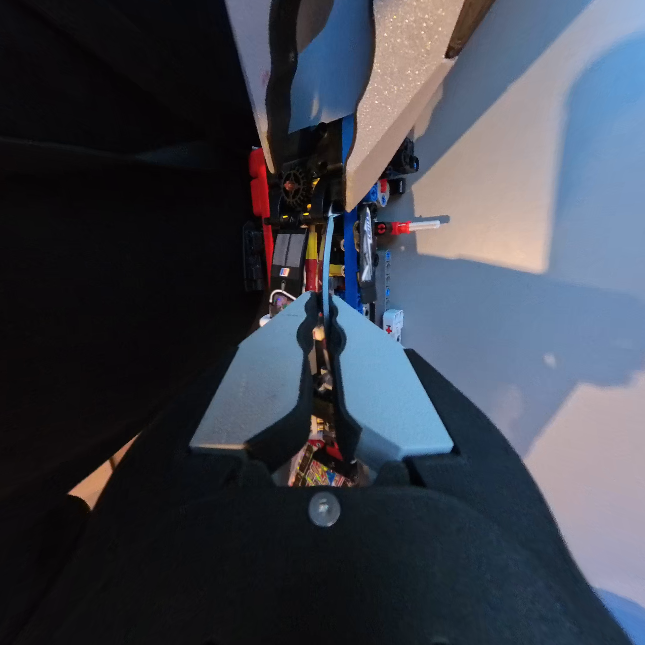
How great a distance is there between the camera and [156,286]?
14.9 centimetres

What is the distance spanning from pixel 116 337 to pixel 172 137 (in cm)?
10.3

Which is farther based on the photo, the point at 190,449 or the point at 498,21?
the point at 498,21

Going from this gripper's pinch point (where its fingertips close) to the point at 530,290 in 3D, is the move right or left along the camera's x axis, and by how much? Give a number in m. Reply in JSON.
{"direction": "right", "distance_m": 0.111}

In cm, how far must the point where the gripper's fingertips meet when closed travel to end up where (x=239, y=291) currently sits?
8.2

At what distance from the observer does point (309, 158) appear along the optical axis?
5.87 inches

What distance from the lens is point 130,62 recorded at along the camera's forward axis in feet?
0.34

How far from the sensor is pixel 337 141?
0.447 feet

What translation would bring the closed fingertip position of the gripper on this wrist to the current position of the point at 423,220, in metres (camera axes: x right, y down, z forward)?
(0.063, -0.049, 0.014)

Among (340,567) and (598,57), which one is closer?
(340,567)

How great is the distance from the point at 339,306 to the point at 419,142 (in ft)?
0.38

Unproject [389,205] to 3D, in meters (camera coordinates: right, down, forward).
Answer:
(0.044, -0.077, 0.177)

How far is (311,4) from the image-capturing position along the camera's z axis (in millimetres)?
105

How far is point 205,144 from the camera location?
145 millimetres

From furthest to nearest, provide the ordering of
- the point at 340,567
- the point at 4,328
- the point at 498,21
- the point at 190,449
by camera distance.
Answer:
the point at 498,21 > the point at 4,328 > the point at 190,449 > the point at 340,567

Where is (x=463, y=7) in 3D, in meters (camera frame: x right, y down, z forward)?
(0.035, -0.079, 0.068)

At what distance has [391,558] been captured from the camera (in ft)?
0.14

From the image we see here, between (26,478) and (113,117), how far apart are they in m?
0.17

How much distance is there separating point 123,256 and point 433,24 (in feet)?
0.48

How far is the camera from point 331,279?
0.534 ft

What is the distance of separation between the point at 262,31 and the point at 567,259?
0.16 meters

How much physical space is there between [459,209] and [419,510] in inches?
6.11

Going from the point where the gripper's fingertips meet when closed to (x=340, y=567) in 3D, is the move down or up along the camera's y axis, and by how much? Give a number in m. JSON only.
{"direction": "down", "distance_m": 0.053}

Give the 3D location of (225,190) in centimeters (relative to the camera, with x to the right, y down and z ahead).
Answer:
(-6.0, -8.2, 16.8)

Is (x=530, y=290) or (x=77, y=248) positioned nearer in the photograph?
(x=77, y=248)

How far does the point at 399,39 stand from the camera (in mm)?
77

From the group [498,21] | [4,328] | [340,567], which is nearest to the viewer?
[340,567]
